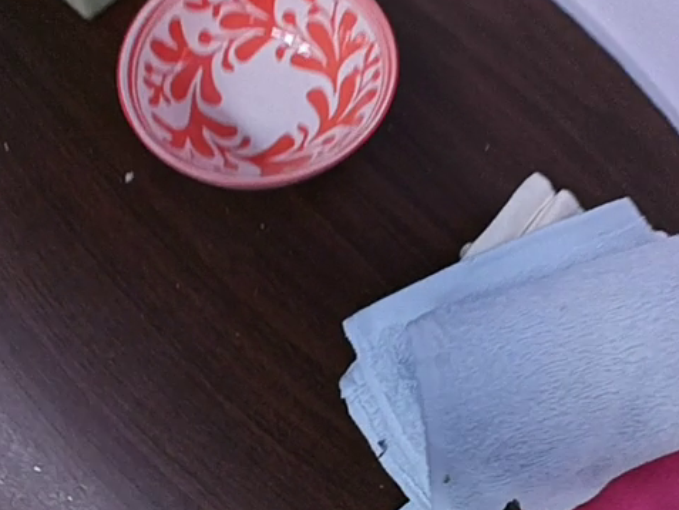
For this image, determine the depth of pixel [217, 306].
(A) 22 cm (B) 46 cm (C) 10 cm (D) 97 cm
A
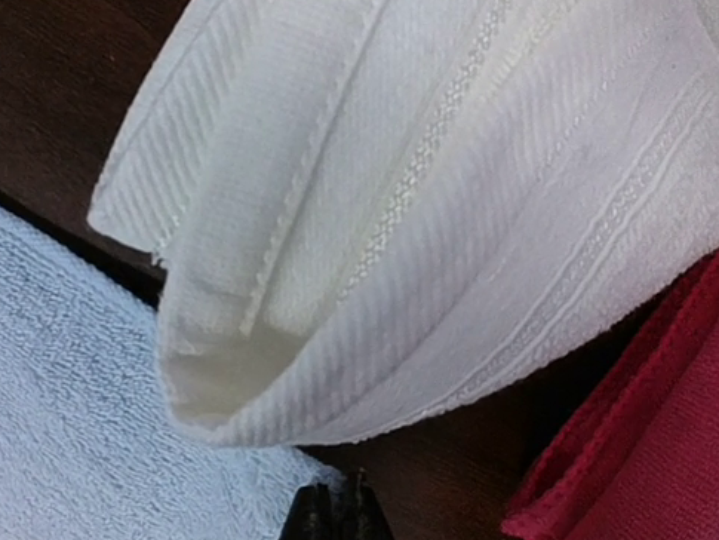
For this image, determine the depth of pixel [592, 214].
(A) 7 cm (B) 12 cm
A
